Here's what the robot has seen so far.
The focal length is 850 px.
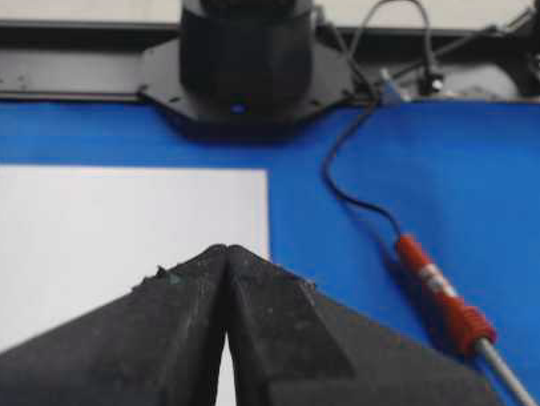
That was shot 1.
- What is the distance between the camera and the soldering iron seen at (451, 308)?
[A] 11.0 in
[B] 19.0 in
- [B] 19.0 in
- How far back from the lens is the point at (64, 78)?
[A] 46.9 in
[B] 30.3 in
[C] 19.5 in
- [B] 30.3 in
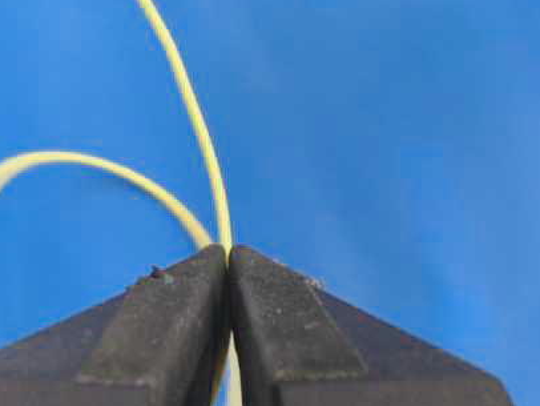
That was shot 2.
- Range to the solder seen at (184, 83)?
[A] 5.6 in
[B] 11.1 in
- [B] 11.1 in
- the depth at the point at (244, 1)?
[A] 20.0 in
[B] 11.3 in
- [B] 11.3 in
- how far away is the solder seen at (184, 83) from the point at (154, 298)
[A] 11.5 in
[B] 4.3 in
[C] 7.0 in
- [C] 7.0 in
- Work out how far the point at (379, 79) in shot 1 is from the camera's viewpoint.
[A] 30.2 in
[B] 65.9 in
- [A] 30.2 in
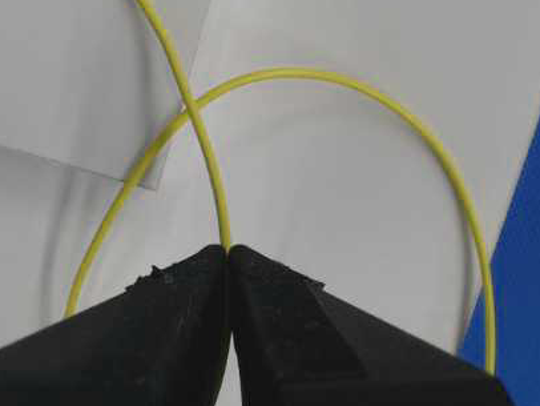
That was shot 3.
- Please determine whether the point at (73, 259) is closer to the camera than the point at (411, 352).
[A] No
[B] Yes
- [A] No
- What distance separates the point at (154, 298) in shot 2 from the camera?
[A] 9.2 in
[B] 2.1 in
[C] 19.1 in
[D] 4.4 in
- [D] 4.4 in
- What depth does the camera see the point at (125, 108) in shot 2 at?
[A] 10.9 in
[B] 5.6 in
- [A] 10.9 in
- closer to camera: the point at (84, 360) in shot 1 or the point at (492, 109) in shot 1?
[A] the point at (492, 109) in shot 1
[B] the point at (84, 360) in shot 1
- [B] the point at (84, 360) in shot 1
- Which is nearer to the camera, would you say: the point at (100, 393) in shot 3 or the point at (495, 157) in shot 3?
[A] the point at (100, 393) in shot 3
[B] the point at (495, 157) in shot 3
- [A] the point at (100, 393) in shot 3
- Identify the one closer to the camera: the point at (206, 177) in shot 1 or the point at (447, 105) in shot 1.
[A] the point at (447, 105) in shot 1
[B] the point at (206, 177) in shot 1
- [B] the point at (206, 177) in shot 1
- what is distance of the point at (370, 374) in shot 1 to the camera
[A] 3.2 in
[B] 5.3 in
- [A] 3.2 in
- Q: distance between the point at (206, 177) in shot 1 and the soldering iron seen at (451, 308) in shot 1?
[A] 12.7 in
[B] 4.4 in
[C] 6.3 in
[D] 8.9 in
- [D] 8.9 in
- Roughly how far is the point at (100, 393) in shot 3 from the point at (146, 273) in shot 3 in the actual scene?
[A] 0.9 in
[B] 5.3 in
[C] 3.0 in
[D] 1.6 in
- [B] 5.3 in
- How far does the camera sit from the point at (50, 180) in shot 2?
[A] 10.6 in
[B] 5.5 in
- [A] 10.6 in
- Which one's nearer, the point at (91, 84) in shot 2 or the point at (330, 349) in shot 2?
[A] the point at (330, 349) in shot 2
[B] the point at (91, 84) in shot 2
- [A] the point at (330, 349) in shot 2
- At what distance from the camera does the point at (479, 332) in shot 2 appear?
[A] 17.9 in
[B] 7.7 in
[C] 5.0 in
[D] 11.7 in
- [D] 11.7 in
